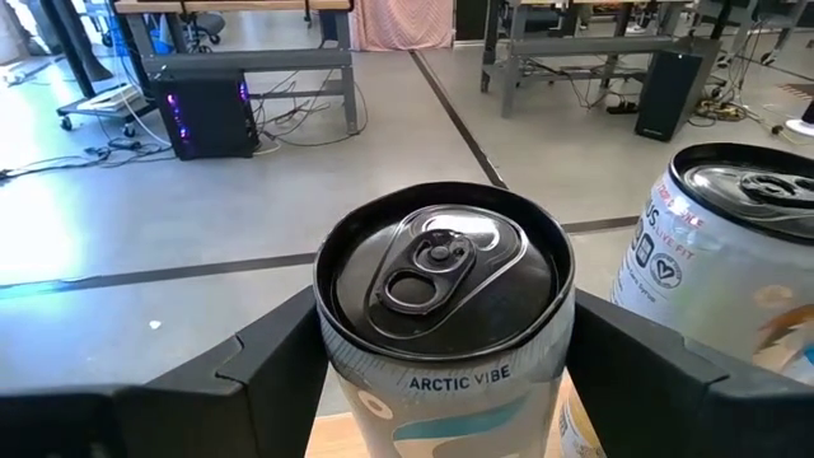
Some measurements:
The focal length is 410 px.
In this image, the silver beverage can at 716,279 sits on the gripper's right.
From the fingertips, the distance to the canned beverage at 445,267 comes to 23 mm.
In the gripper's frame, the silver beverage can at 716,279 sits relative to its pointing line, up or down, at 3 mm up.
